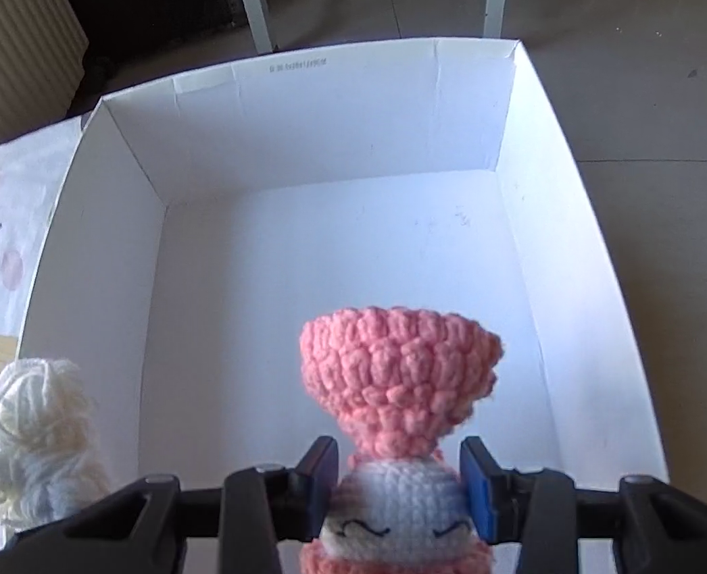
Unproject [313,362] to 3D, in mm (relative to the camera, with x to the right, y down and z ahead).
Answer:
(-11, 20, 130)

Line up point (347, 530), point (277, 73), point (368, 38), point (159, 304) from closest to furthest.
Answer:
point (347, 530)
point (277, 73)
point (159, 304)
point (368, 38)

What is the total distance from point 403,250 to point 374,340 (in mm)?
213

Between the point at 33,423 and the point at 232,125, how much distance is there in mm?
229

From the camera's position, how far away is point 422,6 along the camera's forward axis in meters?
0.767

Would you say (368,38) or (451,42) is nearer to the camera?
(451,42)

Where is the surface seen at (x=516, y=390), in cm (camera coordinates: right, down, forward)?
(9.4, 6.0, 27.6)

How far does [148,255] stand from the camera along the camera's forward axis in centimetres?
33.8

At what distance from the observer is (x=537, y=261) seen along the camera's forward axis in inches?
11.00

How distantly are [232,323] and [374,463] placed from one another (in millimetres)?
217

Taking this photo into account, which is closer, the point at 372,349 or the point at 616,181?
the point at 372,349

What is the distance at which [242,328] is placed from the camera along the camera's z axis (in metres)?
0.315

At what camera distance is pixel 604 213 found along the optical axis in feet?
1.725

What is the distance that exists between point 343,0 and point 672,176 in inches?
24.48

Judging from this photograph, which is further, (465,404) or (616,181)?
(616,181)

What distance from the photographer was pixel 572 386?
0.766 ft

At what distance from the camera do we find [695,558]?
50 millimetres

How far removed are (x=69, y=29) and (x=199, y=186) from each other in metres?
0.582

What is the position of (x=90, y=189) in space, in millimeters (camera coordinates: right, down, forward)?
(-156, -59, 264)

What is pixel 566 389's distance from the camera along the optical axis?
0.243m

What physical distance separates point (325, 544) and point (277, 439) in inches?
6.93

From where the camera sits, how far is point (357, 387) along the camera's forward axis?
12.2 centimetres

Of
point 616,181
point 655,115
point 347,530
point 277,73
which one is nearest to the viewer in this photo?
point 347,530
